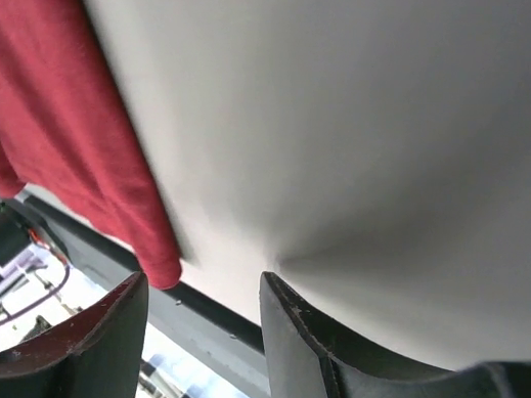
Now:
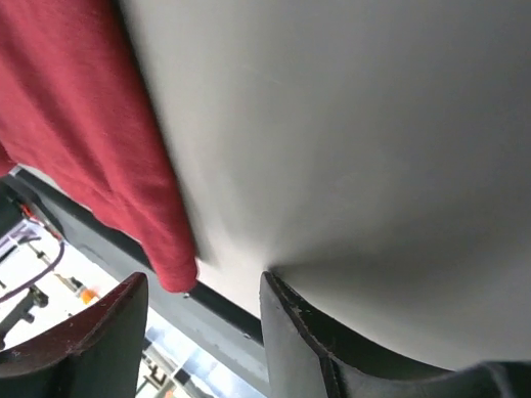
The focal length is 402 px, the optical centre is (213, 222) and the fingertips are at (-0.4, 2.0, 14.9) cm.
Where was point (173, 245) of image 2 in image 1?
[156, 242]
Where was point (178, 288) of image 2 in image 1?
[163, 283]
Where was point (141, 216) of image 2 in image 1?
[127, 216]
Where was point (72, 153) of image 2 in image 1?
[70, 167]
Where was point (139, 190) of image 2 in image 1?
[124, 192]
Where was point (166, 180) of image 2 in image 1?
[146, 182]
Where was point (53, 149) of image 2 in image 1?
[55, 166]
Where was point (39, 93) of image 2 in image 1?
[42, 115]
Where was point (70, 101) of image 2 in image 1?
[66, 120]
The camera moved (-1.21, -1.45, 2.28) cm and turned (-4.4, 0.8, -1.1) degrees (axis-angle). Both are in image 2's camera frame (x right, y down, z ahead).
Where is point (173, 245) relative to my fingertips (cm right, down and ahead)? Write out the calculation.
Match in image 1: (156, 242)
Lens distortion: small
Without the rotation = (156, 242) rotated by (4.4, -0.8, 1.1) degrees = (150, 210)
Disparity in y = 210 - 245 = -35 px
Pixels from centre = 210 - 222 = -12 px
Depth = (focal length · move down - pixels from centre · move ahead) / disparity = (402 · (-1.45) - (-12) · 2.28) / (-35) = (-582.9 - (-27.36)) / (-35) = -555.54 / (-35) = 15.9 cm
Right of the camera = (x - centre x) · depth / focal length = (173 - 213) · 15.9 / 402 = -1.6 cm
Down from the camera = (y - centre y) · depth / focal length = (245 - 222) · 15.9 / 402 = 0.9 cm
From the fingertips = (right, down, depth) - fingertips = (-1.6, 0.9, 15.9) - (-0.4, 2.0, 14.9) = (-1.2, -1.1, 1.0) cm
If I closed now, would that point be between the fingertips? maybe
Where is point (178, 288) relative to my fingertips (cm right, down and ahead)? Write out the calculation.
Match in image 1: (163, 283)
Lens distortion: small
Without the rotation = (163, 283) rotated by (4.4, -0.8, 1.1) degrees = (157, 251)
Disparity in y = 251 - 288 = -37 px
Pixels from centre = 251 - 222 = 29 px
Depth = (focal length · move down - pixels from centre · move ahead) / disparity = (402 · (-1.45) - 29 · 2.28) / (-37) = (-582.9 - 66.12) / (-37) = -649.02 / (-37) = 17.5 cm
Right of the camera = (x - centre x) · depth / focal length = (178 - 213) · 17.5 / 402 = -1.5 cm
Down from the camera = (y - centre y) · depth / focal length = (288 - 222) · 17.5 / 402 = 2.9 cm
From the fingertips = (right, down, depth) - fingertips = (-1.5, 2.9, 17.5) - (-0.4, 2.0, 14.9) = (-1.1, 0.9, 2.6) cm
If I closed now, would that point be between the fingertips? no
